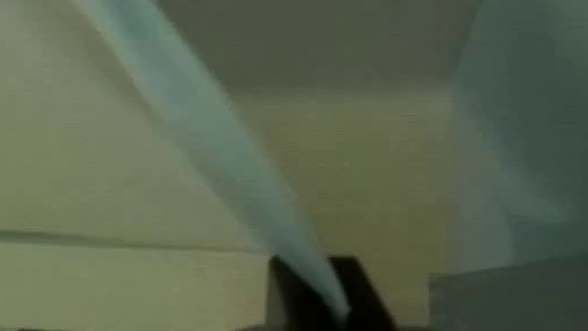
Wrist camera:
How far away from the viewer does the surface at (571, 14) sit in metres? approx. 0.448 m
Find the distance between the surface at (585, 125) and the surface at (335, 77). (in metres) approx. 0.130 m
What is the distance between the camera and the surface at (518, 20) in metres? approx. 0.451 m
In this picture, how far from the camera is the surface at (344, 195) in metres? approx. 0.501 m
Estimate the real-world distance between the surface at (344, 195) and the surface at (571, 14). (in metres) approx. 0.149 m
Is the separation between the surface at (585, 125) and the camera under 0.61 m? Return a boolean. true
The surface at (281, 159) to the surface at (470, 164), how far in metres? approx. 0.104 m
